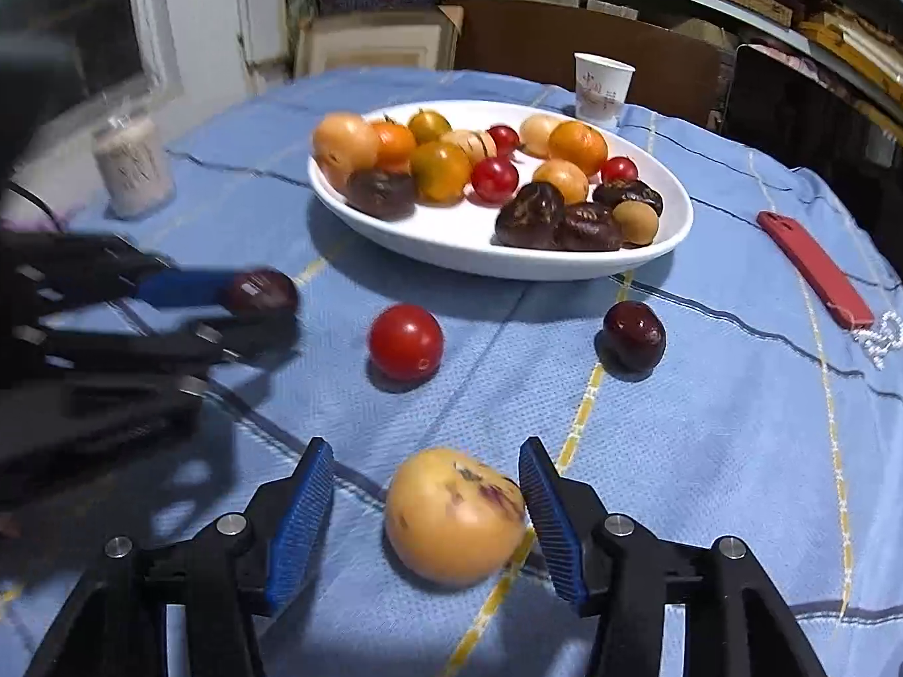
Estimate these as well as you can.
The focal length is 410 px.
Prompt: Poking the dark fruit at (635, 335) so it moves toward the image's vertical centre line: left or right side?
Response: Right

Prompt: Put a dot at the midpoint of the red tomato at (404, 335) and the dark fruit at (635, 335): is the dark fruit at (635, 335) to the dot's left or right?
Response: Right

